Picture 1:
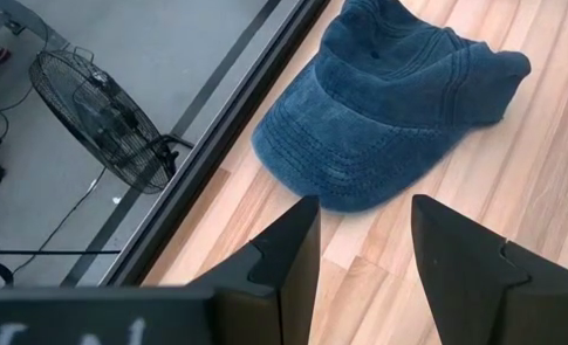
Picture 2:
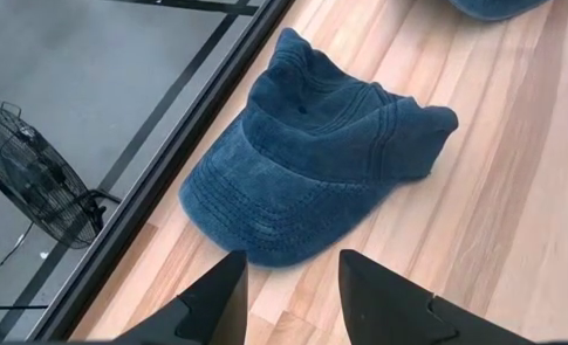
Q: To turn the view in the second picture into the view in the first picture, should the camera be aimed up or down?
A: Down.
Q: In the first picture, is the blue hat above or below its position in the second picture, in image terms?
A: Above.
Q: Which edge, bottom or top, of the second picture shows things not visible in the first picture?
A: Top.
